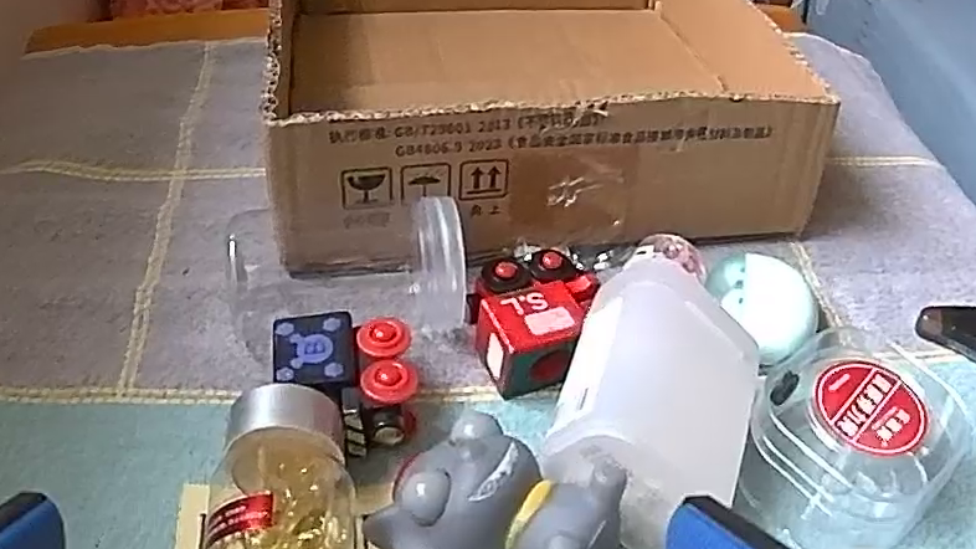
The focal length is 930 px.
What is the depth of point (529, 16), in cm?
57.0
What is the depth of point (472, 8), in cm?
57.4
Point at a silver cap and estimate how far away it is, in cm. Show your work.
Position in the image: (277, 405)
Edges: (229, 412), (341, 422)
Span in pixels = √((341 − 229)² + (422 − 412)²) = 112 px
Real span ≈ 3.6 cm
Depth = focal length × real span / span in pixels = 930 × 3.6 / 112 = 29.9 cm
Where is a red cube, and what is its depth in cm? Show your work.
Position in the image: (525, 332)
Edges: (522, 291), (542, 387)
Span in pixels = √((542 − 522)² + (387 − 291)²) = 98 px
Real span ≈ 3.7 cm
Depth = focal length × real span / span in pixels = 930 × 3.7 / 98 = 35.1 cm
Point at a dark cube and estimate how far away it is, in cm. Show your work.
Position in the image: (312, 343)
Edges: (272, 356), (356, 356)
Span in pixels = 356 − 272 = 84 px
Real span ≈ 3.0 cm
Depth = focal length × real span / span in pixels = 930 × 3.0 / 84 = 33.2 cm
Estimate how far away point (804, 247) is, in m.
0.407
